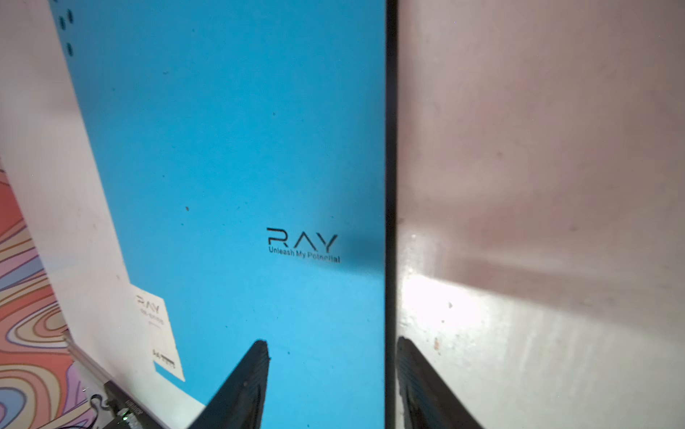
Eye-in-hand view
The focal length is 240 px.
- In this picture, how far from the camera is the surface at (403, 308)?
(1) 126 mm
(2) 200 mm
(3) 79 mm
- 1
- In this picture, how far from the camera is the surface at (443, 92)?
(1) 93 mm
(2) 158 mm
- 1
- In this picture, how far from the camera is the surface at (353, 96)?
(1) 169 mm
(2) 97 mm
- 2
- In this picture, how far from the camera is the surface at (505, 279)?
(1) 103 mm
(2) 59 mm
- 1
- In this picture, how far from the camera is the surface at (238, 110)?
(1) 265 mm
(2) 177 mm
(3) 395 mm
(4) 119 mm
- 4
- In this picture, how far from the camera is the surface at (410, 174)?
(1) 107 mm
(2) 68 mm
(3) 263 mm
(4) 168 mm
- 1
